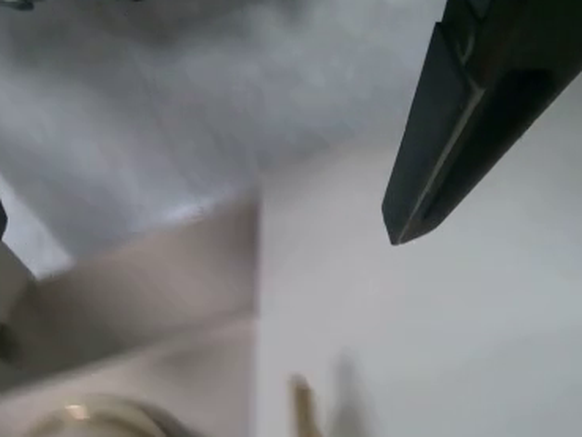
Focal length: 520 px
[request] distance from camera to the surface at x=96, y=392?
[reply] roughly 17.8 inches
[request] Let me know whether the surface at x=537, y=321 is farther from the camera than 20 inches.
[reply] no
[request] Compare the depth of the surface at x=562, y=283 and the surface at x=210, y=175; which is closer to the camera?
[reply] the surface at x=562, y=283
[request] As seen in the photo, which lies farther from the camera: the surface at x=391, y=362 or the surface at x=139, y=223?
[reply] the surface at x=139, y=223
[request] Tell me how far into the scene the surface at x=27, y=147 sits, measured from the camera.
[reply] roughly 30.2 inches
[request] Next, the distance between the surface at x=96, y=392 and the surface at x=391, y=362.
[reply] roughly 11.6 inches
